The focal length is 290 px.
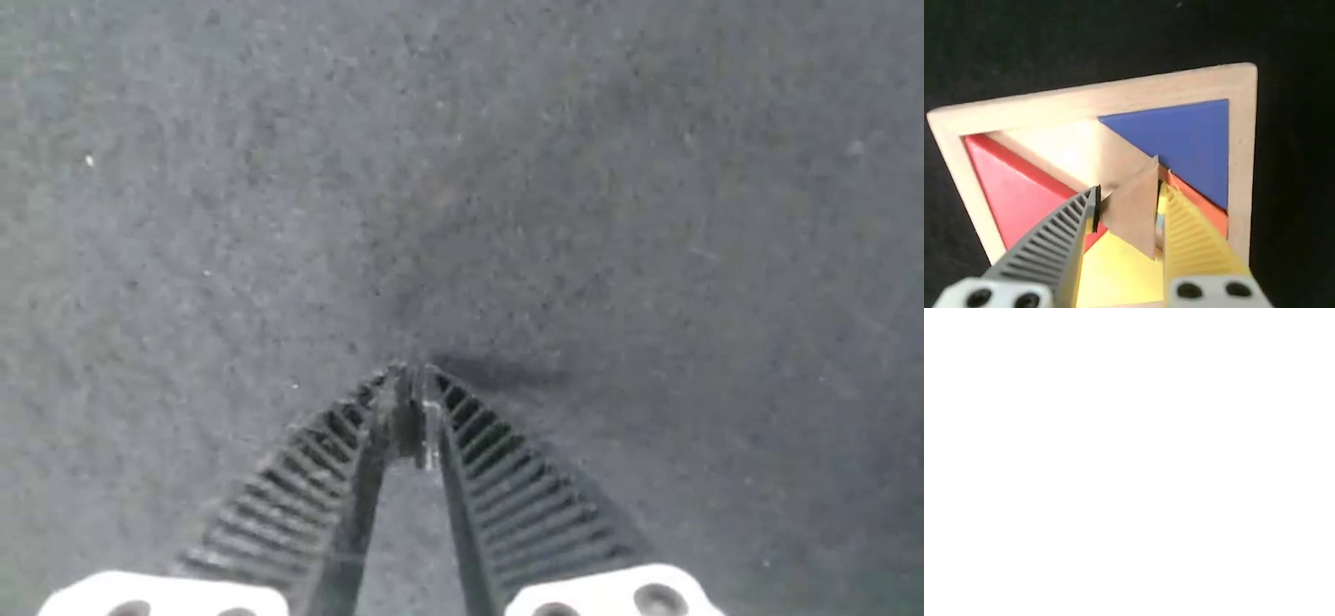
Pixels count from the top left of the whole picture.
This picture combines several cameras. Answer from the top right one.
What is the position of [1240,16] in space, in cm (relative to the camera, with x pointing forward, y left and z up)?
(10.6, -4.2, 4.8)

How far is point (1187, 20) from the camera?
0.11 metres

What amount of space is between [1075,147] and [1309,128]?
9.9 centimetres

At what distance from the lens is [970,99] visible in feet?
0.39

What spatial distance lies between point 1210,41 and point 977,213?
125 mm

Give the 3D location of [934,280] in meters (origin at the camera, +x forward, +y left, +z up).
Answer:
(0.159, 0.103, -0.071)

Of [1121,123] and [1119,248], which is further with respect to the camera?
[1119,248]

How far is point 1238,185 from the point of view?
13.2cm

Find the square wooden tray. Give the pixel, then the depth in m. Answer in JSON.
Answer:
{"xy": [1117, 96], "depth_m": 0.115}

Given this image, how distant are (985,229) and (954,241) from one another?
0.02 m

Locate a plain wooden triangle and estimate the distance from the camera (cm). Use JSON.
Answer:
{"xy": [1132, 215], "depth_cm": 12.2}

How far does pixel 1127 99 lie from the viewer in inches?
4.56

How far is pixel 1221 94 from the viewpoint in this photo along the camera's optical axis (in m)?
0.12

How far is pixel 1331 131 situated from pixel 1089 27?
109 millimetres

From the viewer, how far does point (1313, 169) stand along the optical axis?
13.2 centimetres

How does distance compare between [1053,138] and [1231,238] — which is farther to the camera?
[1231,238]

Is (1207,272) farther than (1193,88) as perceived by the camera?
No

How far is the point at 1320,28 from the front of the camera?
0.352ft

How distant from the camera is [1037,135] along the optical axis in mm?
124
